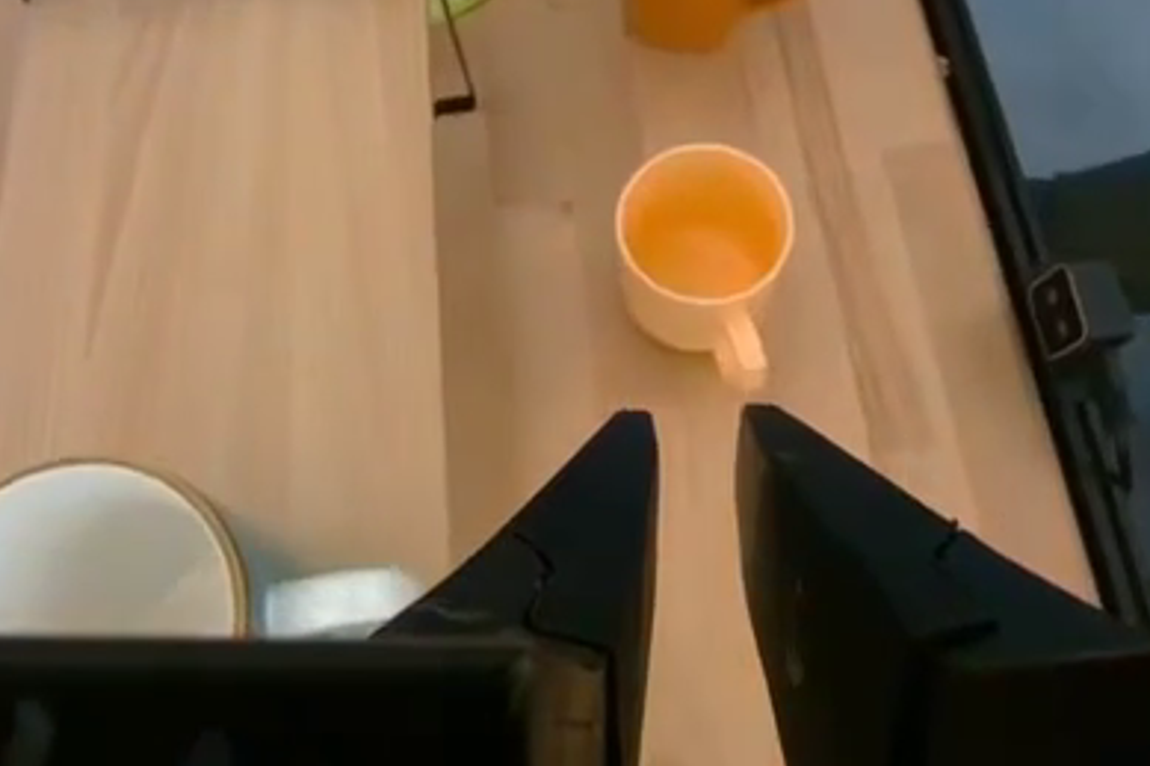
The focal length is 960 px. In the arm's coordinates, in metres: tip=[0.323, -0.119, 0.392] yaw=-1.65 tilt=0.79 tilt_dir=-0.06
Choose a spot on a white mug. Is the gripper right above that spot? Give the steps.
White mug: pixel (90, 551)
Where the gripper would land: (627, 680)
Offset right in the picture ~ -0.154 m
Offset up in the picture ~ 0.019 m
Picture right, in the arm's axes = (cos(yaw), sin(yaw)) = (cos(-1.65), sin(-1.65)) = (-0.079, -0.997)
Picture up, in the arm's axes = (-sin(yaw), cos(yaw)) = (0.997, -0.079)
Move = offset right * picture right + offset up * picture up = -0.154 * (-0.079, -0.997) + 0.019 * (0.997, -0.079) = (0.031, 0.152) m
Goal = tip + move = (0.323, -0.119) + (0.031, 0.152) = (0.354, 0.033) m
Distance to move = sqrt(0.031**2 + 0.152**2) = 0.155 m
Lined up (within 0.02 m)? 0.155 >= 0.02, so no
